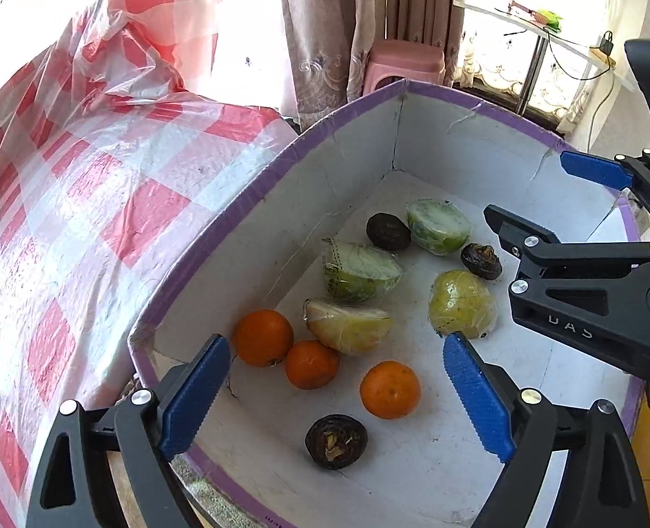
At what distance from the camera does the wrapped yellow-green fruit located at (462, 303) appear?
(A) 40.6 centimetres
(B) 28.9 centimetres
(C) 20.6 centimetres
(C)
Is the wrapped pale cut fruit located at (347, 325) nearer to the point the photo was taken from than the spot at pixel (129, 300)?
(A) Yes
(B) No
(B)
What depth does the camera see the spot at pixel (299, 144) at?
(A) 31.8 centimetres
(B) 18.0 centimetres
(B)
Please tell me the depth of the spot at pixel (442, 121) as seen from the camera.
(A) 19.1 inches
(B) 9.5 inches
(B)
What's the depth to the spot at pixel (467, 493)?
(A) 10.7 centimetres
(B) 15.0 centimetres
(B)
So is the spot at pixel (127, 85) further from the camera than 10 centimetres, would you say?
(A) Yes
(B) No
(A)
